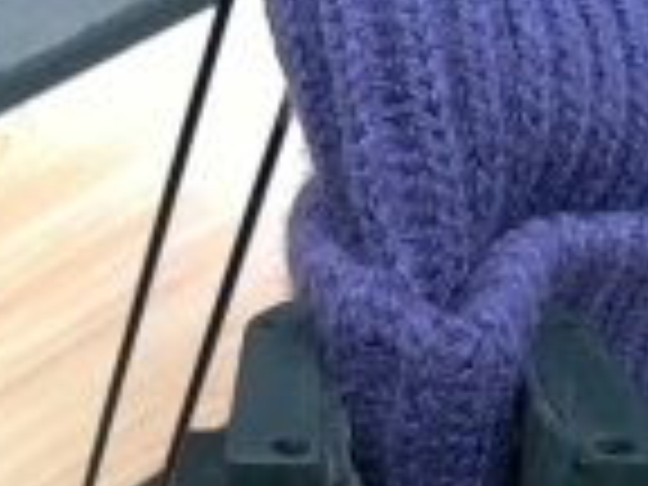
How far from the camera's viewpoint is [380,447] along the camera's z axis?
86mm

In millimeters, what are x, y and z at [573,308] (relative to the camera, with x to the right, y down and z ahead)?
(25, 7, 97)

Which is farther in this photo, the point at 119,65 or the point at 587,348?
the point at 119,65

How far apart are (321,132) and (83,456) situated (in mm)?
259

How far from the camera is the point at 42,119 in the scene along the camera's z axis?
441 millimetres

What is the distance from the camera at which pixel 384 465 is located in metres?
0.087

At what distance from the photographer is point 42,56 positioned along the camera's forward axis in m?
1.478

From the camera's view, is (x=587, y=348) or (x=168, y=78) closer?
(x=587, y=348)

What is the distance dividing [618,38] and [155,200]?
323 mm

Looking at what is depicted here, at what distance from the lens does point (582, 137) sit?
9.3cm

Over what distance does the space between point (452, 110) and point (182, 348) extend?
274mm

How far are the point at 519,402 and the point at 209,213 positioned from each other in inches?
12.46

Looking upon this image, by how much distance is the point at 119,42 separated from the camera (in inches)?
59.52

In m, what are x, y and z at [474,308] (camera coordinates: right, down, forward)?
(0.013, 0.006, 0.087)

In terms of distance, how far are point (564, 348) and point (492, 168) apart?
0.059 feet

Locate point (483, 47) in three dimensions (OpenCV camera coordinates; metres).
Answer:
(0.014, -0.017, 0.089)

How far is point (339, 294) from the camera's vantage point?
86 millimetres

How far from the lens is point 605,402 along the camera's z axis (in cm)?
8.1

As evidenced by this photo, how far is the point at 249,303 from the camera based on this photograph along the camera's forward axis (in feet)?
1.191

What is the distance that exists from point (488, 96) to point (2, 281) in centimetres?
31.9
